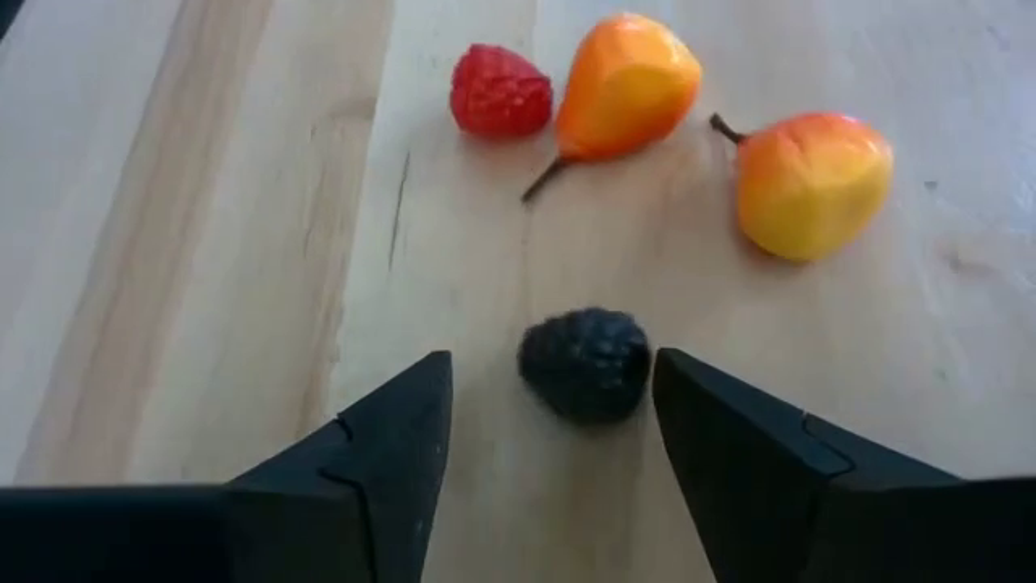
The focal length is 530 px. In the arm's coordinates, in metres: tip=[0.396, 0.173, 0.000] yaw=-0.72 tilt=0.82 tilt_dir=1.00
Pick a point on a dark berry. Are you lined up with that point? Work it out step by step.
Dark berry: at (585, 365)
Spot straight below the gripper: (566, 377)
Error right in the image ≈ 0.004 m
Error up in the image ≈ 0.000 m
Image right, in the arm's axes = (cos(yaw), sin(yaw)) = (cos(-0.72), sin(-0.72)) = (0.752, -0.659)
Image up, in the arm's axes = (-sin(yaw), cos(yaw)) = (0.659, 0.752)
Move = error right × image right + error up × image up = 0.004 × (0.752, -0.659) + 0.000 × (0.659, 0.752) = (0.003, -0.003) m
New position = tip + move = (0.396, 0.173) + (0.003, -0.003) = (0.399, 0.170) m
Distance to move = √(0.003² + (-0.003)²) = 0.004 m
Lined up (within 0.02 m)? 0.004 < 0.02, so yes
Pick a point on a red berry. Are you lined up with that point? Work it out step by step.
Red berry: at (501, 89)
Spot straight below the gripper: (566, 377)
Error right in the image ≈ -0.012 m
Error up in the image ≈ 0.069 m
Image right, in the arm's axes = (cos(yaw), sin(yaw)) = (cos(-0.72), sin(-0.72)) = (0.752, -0.659)
Image up, in the arm's axes = (-sin(yaw), cos(yaw)) = (0.659, 0.752)
Move = error right × image right + error up × image up = -0.012 × (0.752, -0.659) + 0.069 × (0.659, 0.752) = (0.036, 0.060) m
New position = tip + move = (0.396, 0.173) + (0.036, 0.060) = (0.432, 0.233) m
Distance to move = √(0.036² + 0.060²) = 0.070 m
Lined up (within 0.02 m)? 0.070 ≥ 0.02, so no
